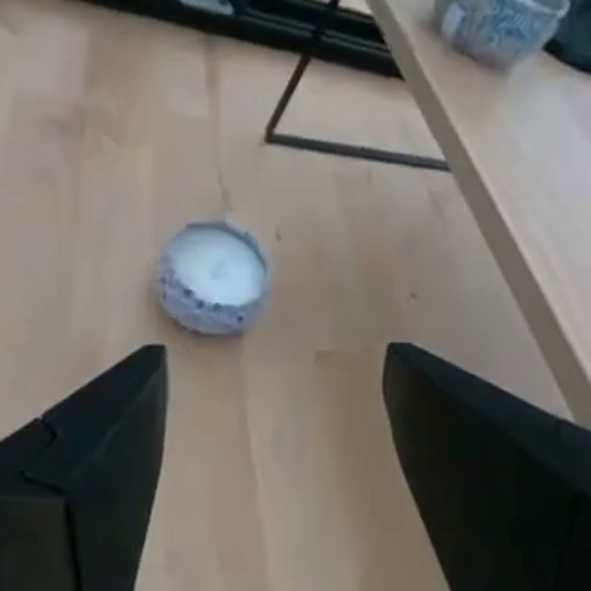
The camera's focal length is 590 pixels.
- Tell me how the hand must move, in its own frame, to be at the small round bowl near (x=500, y=0).
- Right 12.4 centimeters / up 7.6 centimeters / forward 21.1 centimeters.
- whats the distance gripper tips -> the small round white candle cup
- 21.0 centimeters.
- Looking at the image, does the small speckled bowl near (x=208, y=318) sit to the right of the end effector?
- Nope.
- Distance from the jaw tips to the small speckled bowl near (x=208, y=318) along the approach axis?
- 18.3 centimeters.
